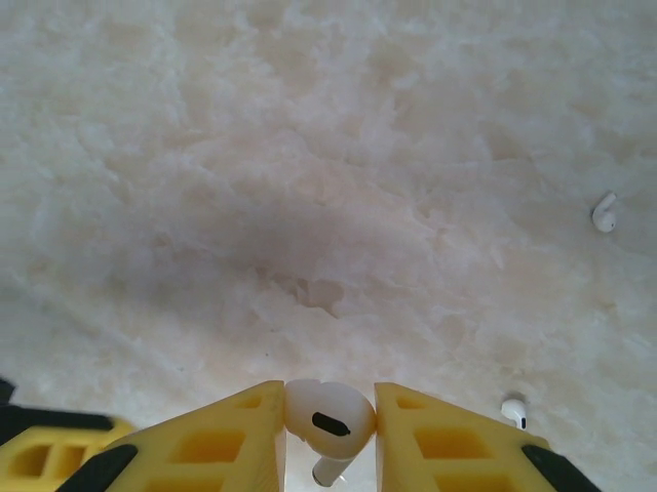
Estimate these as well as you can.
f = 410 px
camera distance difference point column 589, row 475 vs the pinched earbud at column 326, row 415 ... 0.197 metres
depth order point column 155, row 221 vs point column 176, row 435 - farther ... point column 155, row 221
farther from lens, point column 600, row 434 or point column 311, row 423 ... point column 600, row 434
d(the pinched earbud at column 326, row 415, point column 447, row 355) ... 0.245 metres
